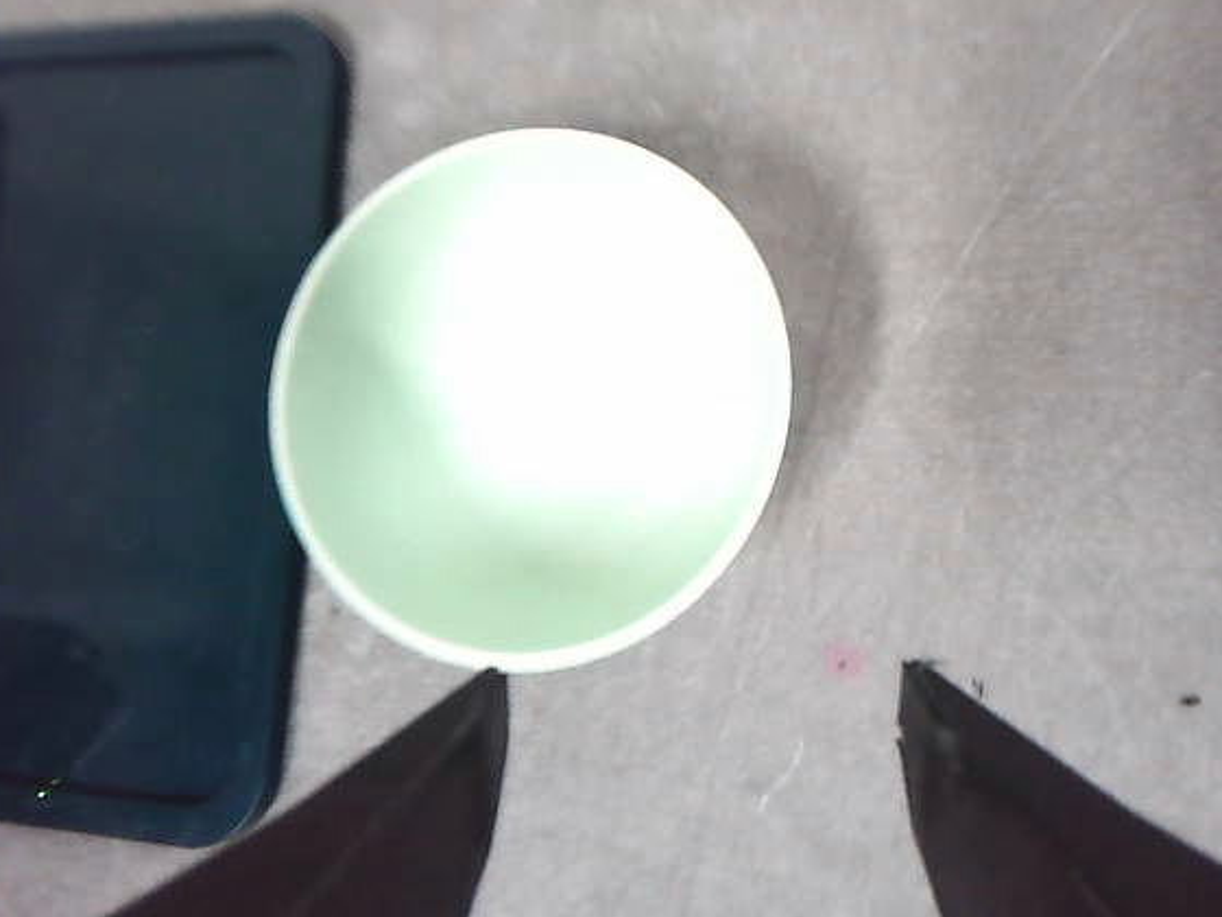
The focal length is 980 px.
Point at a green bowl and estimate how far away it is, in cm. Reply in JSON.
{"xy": [533, 387], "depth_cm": 30.8}
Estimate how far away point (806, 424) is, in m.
0.29
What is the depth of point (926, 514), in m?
0.28
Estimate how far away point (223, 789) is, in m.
0.30
